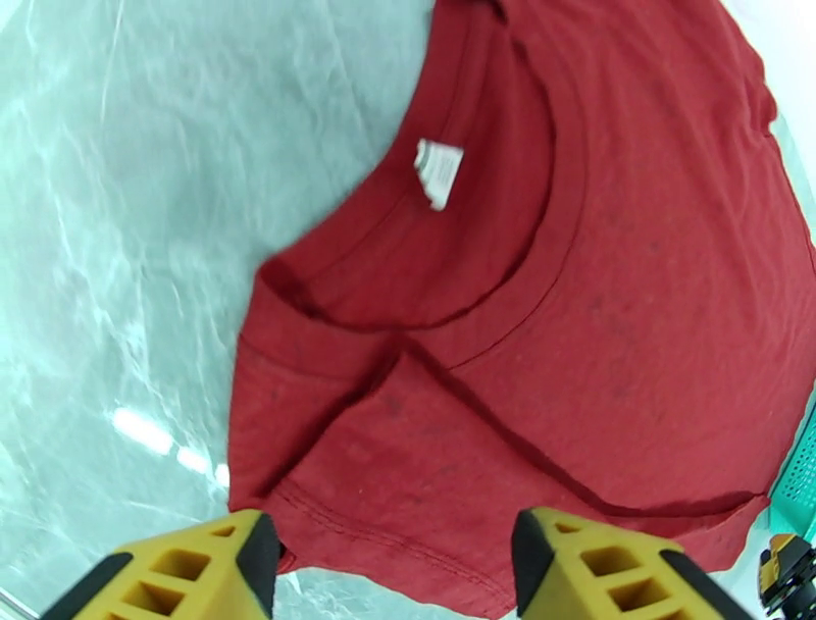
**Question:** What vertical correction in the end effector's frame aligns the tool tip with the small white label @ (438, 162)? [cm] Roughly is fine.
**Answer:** Up by 7 cm.

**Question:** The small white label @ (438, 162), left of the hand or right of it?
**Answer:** Right.

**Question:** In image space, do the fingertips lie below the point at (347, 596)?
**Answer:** No.

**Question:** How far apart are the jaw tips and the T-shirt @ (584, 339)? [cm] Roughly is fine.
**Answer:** About 15 cm.

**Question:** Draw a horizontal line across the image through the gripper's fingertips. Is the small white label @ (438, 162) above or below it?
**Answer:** Above.

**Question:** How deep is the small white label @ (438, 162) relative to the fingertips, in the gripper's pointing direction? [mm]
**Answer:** About 115 mm.

